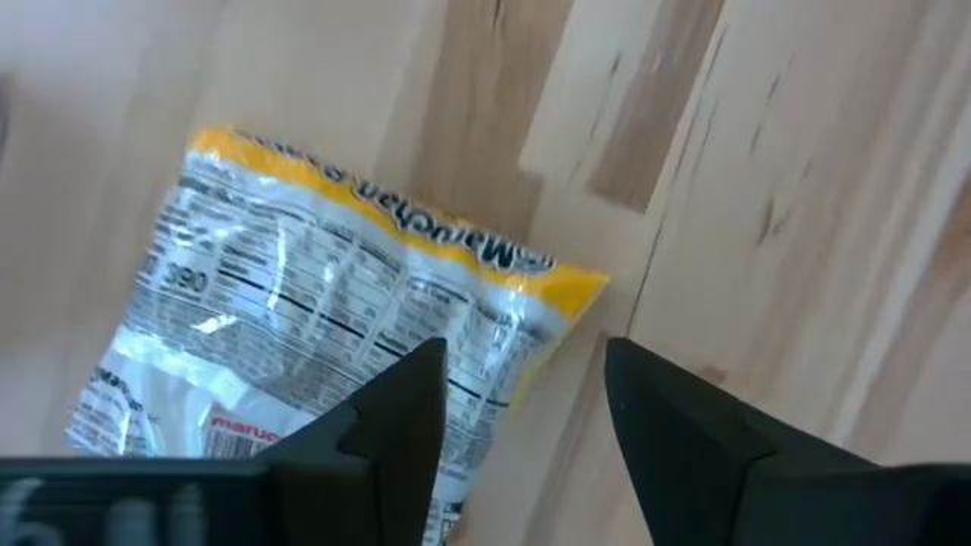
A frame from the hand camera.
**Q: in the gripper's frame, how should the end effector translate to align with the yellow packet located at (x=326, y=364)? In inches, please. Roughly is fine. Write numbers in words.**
Left: two inches, then down: zero inches

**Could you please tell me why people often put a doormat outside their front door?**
People use a doormat to wipe dirt and water off their shoes before going inside.

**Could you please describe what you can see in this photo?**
A shiny packet with a yellow edge and lots of small printed text lies on a light wooden surface. The two dark jaws of a gripper reach in from the bottom of the view, with one of them covering part of the packet.

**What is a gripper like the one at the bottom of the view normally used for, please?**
Grasping and holding objects.

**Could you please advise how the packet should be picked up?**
Gently, without crushing the contents.

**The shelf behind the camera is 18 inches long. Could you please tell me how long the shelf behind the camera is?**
The shelf behind the camera is 18 inches long.

